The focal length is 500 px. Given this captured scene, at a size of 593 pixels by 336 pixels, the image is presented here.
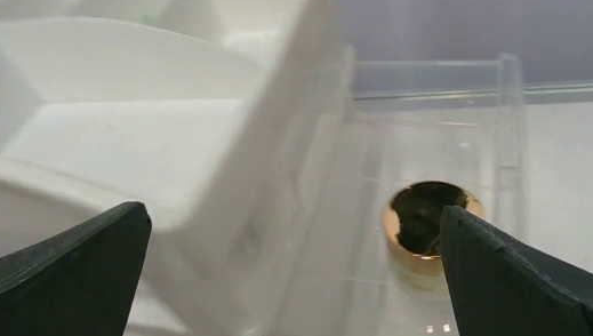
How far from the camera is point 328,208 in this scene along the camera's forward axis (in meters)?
0.44

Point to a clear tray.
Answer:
(503, 112)

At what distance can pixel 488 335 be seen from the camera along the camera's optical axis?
10.7 cm

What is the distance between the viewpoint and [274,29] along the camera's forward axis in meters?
0.28

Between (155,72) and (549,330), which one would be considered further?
(155,72)

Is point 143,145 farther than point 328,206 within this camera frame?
No

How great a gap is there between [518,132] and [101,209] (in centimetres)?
39.6

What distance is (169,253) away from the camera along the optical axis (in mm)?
189

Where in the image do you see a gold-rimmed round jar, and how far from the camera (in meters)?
(425, 218), 0.273 meters

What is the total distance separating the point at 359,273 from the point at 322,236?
0.161 feet

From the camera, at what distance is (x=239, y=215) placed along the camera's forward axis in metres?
0.22

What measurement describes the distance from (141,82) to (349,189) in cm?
23.9

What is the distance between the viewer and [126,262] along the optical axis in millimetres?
134

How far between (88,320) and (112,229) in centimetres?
2.3

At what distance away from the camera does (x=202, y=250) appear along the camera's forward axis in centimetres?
19.6

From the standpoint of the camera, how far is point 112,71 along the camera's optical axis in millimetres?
265

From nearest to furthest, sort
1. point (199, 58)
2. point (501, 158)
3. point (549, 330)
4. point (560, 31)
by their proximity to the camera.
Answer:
1. point (549, 330)
2. point (199, 58)
3. point (501, 158)
4. point (560, 31)

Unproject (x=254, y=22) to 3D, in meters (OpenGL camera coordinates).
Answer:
(-0.024, 0.085, -0.287)

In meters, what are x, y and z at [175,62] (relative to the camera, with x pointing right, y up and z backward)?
(-0.061, 0.053, -0.250)
